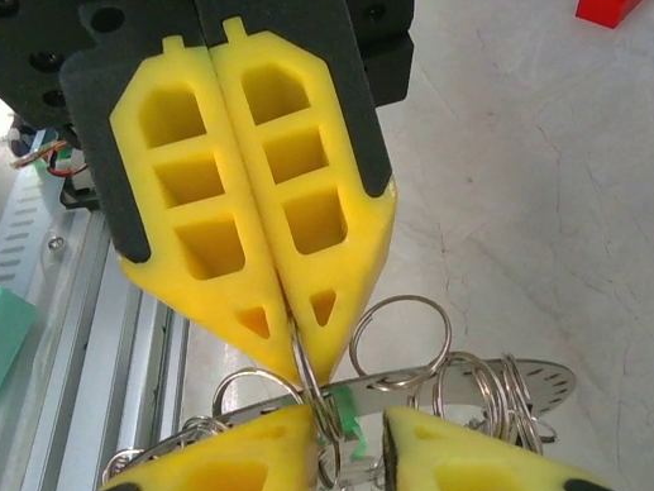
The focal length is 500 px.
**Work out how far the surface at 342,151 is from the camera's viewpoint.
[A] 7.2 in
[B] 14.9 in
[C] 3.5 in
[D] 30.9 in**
C

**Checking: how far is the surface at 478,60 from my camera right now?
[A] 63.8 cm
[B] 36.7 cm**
B

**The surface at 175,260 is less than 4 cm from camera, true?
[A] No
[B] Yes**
A

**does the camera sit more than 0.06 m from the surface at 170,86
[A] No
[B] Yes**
B

